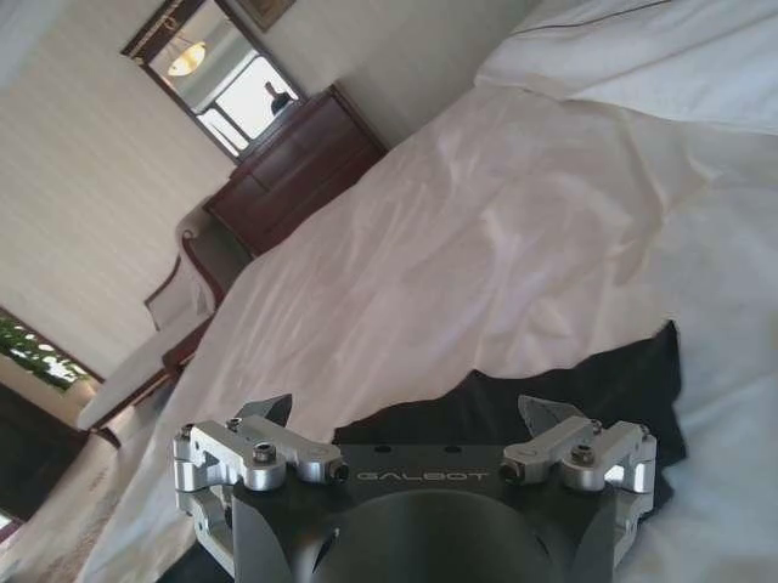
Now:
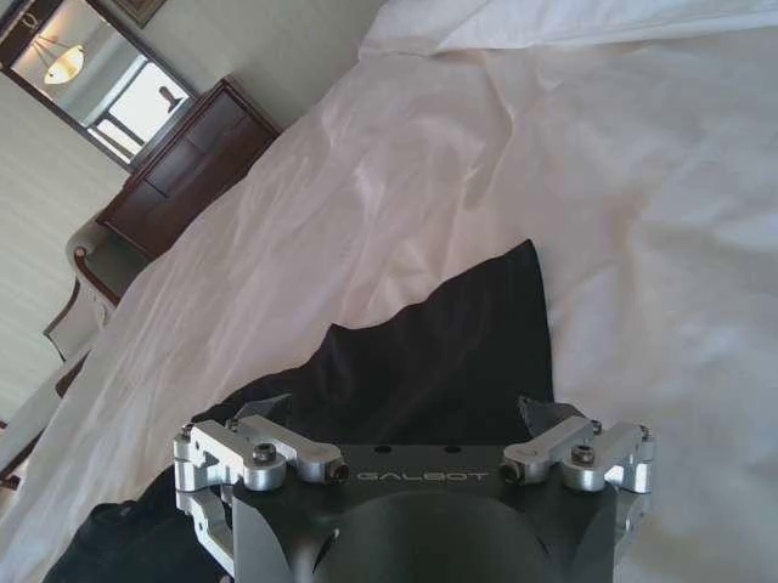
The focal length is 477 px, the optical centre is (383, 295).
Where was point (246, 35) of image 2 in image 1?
[356, 42]
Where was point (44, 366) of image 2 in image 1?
[139, 331]
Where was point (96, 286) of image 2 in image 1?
[197, 267]
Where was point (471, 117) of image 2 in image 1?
[613, 184]
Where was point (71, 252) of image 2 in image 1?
[179, 233]
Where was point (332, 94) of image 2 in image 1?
[448, 117]
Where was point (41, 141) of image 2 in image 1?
[164, 130]
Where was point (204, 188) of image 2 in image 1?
[302, 186]
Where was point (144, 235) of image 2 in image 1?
[242, 223]
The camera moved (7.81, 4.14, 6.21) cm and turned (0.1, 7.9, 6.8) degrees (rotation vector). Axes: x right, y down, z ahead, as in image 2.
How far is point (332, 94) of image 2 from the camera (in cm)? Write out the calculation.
Same point in image 1: (448, 117)
Lens distortion: small
Without the rotation = (448, 117) rotated by (-0.1, -7.9, -6.8) degrees = (361, 117)
Shift in x = 361 - 332 = 29 px
Pixels from centre = 361 - 383 = -22 px
Depth = (focal length * move right - pixels from centre * move ahead) / shift = (477 * 7.81 - (-22) * 6.21) / 29 = (3725.37 - (-136.62)) / 29 = 3861.99 / 29 = 133.2 cm
